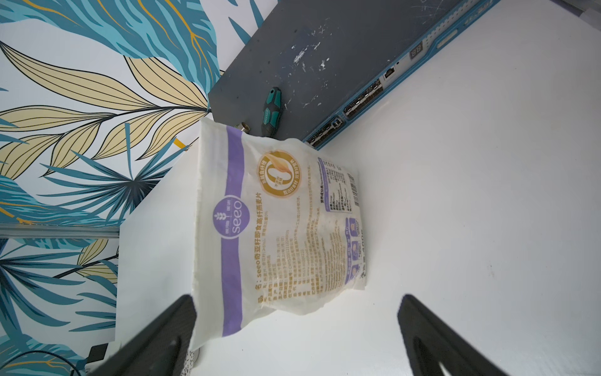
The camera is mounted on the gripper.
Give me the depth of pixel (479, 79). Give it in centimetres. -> 24cm
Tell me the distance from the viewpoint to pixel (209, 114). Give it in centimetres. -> 57cm
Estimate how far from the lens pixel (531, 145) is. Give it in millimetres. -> 208mm
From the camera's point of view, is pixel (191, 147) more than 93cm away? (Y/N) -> N
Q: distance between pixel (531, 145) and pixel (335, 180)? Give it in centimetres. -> 19cm
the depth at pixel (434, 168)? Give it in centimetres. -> 25cm
